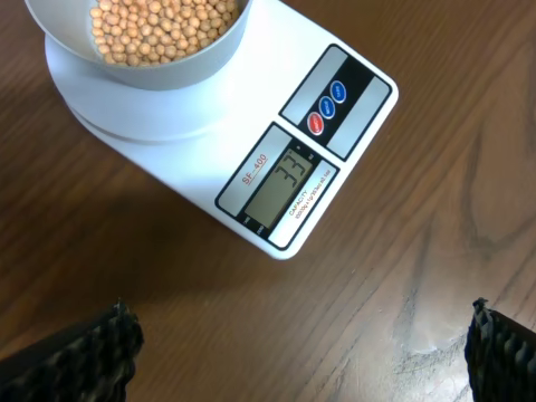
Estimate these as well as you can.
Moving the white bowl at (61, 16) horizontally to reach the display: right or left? right
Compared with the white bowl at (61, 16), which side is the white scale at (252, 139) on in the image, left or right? right
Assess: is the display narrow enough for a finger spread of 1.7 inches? yes
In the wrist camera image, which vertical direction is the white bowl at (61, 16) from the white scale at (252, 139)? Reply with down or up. up
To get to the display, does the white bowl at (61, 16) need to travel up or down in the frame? down
